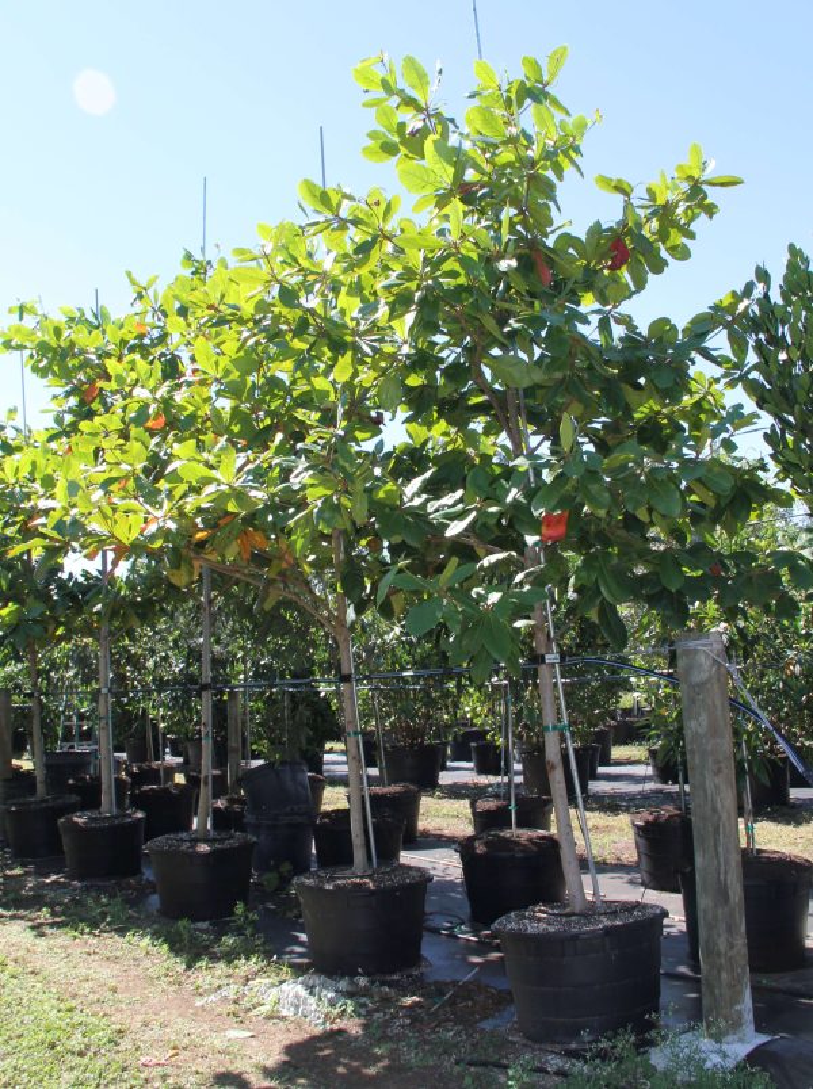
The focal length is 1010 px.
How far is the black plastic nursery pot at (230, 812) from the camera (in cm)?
887.5
